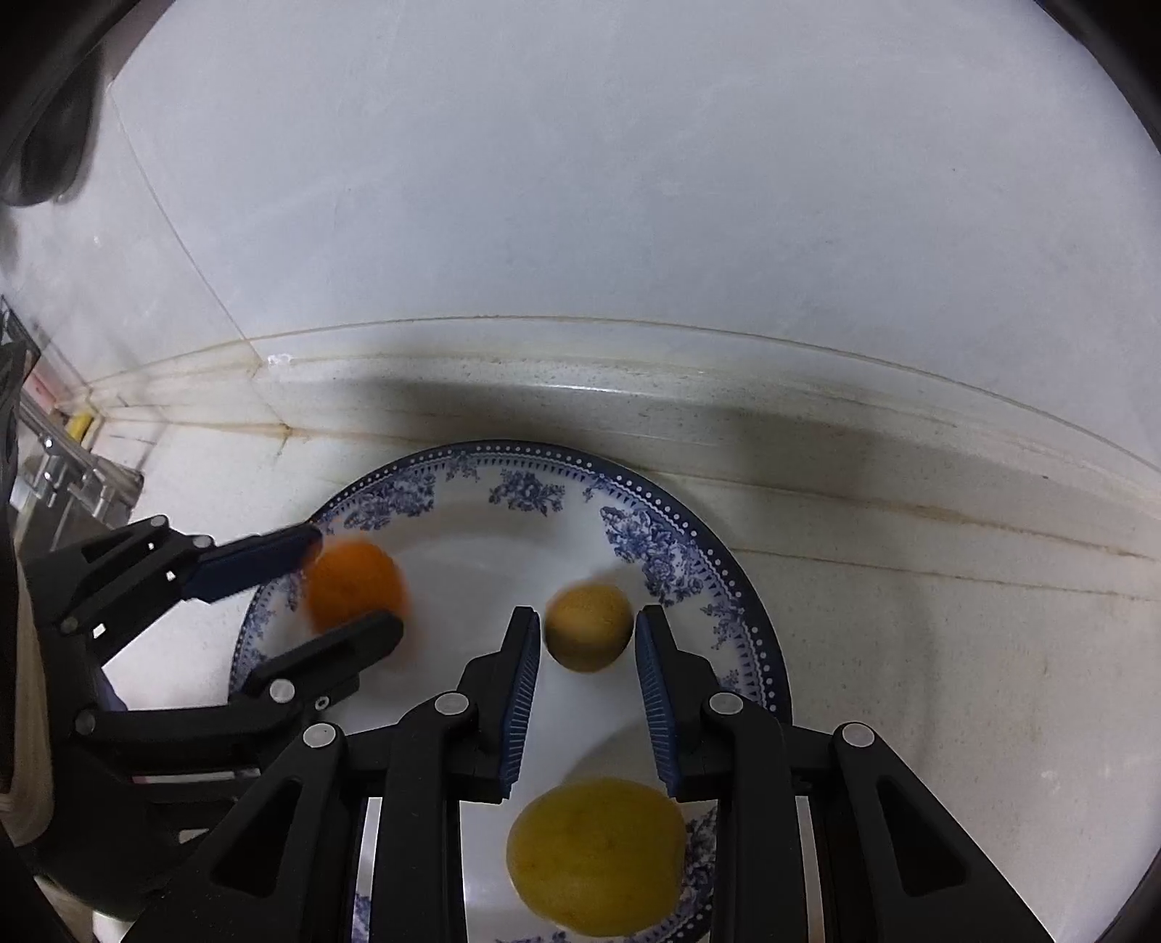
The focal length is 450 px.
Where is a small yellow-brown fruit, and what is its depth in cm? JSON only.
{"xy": [588, 627], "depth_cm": 11.1}
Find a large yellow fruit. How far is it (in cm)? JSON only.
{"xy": [596, 855], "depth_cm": 7.8}
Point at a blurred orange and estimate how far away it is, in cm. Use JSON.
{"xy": [356, 592], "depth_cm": 13.7}
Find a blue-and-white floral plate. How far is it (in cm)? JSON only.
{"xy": [523, 494], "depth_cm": 17.1}
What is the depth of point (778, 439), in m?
0.15
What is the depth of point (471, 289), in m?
0.14
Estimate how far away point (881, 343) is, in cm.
11.4
